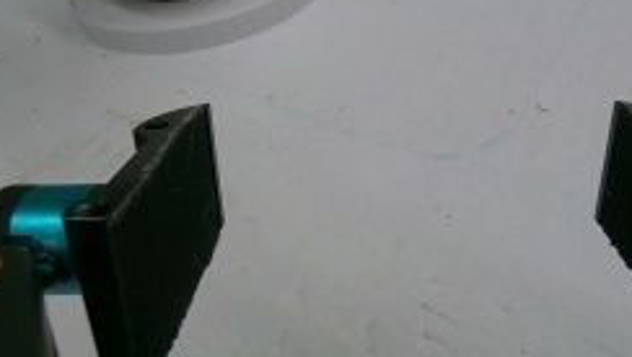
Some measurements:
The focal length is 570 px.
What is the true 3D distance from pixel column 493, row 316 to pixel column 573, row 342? Around 2.5 centimeters.
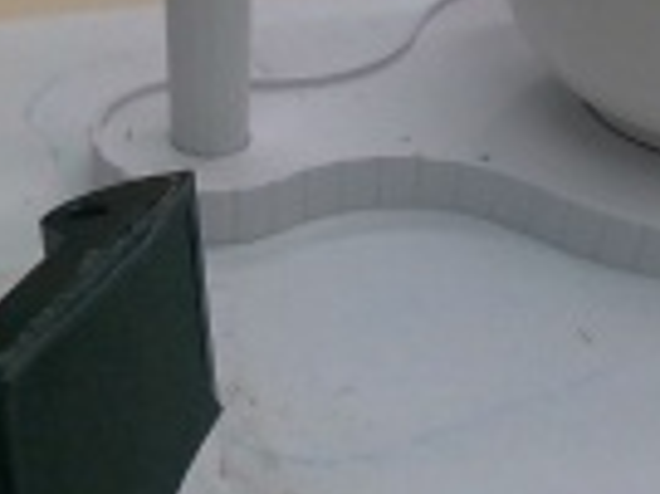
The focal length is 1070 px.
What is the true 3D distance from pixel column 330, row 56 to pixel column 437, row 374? Around 12.6 centimeters.
